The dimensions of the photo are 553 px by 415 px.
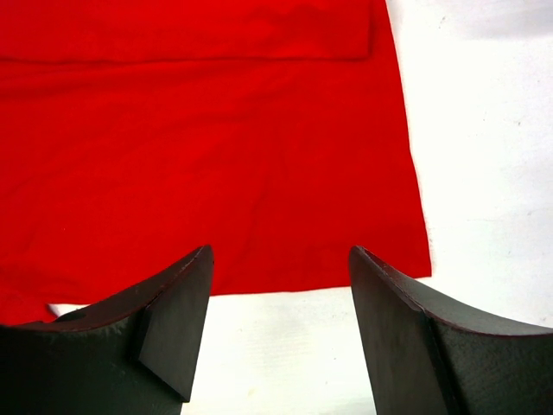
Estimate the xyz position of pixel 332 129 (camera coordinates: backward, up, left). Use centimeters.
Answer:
(-27.0, 6.6, -3.9)

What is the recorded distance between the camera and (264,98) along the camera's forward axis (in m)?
0.271

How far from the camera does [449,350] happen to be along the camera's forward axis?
2.37 inches

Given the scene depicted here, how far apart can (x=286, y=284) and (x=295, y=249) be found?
34mm

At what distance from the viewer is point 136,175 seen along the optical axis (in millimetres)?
296

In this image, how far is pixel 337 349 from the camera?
30.2 centimetres

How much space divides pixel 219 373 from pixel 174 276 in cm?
25.5

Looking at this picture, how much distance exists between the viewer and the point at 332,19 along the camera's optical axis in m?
0.250

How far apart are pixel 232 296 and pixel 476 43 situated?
28.2 centimetres

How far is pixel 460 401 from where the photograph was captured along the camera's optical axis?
62mm

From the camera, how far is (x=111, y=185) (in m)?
0.301

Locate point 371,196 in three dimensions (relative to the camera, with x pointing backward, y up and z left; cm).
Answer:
(-27.6, 1.3, -7.2)

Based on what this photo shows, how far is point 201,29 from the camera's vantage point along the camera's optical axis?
0.873ft

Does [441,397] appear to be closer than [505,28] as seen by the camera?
Yes

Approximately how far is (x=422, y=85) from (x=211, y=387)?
32.6 centimetres

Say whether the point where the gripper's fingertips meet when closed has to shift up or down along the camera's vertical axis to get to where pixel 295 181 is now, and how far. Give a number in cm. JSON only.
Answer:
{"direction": "up", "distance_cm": 4.4}

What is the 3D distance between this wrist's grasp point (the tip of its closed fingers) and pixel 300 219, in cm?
13.8

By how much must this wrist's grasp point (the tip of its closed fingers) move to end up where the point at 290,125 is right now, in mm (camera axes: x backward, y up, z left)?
(-124, 88, -7)

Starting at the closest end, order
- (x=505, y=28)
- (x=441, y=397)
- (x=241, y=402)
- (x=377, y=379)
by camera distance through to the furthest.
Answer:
1. (x=441, y=397)
2. (x=377, y=379)
3. (x=505, y=28)
4. (x=241, y=402)

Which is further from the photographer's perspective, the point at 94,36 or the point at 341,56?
the point at 94,36

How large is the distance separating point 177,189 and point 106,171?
0.067m

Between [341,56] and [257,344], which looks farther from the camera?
[257,344]

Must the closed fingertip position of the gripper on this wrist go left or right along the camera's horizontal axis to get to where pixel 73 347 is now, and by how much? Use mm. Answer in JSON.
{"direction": "left", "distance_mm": 31}

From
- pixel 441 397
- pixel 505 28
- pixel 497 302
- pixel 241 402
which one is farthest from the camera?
pixel 241 402

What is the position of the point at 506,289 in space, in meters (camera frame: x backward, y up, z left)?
(-0.275, -0.062, -0.183)

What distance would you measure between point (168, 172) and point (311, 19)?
16.8 cm

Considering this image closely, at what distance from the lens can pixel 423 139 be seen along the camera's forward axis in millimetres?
265
